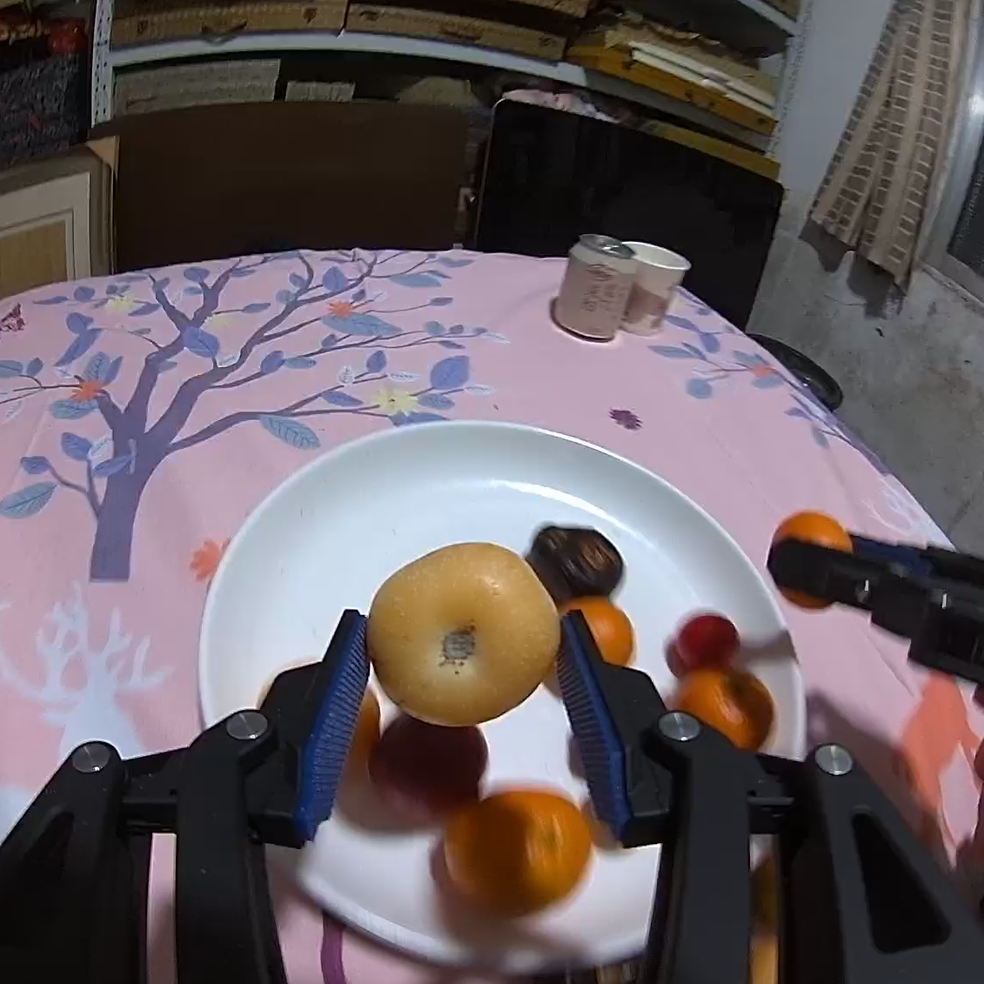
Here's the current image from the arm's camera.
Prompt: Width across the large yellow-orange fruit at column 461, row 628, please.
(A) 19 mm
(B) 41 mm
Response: (B) 41 mm

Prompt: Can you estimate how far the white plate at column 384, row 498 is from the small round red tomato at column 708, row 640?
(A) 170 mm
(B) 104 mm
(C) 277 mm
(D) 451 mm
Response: (A) 170 mm

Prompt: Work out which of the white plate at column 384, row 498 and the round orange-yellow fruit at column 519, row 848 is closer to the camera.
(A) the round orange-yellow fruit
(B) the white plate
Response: (A) the round orange-yellow fruit

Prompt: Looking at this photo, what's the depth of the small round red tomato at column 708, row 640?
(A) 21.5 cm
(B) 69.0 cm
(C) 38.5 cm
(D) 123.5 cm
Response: (A) 21.5 cm

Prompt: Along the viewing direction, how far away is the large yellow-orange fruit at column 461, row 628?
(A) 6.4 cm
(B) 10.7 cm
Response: (B) 10.7 cm

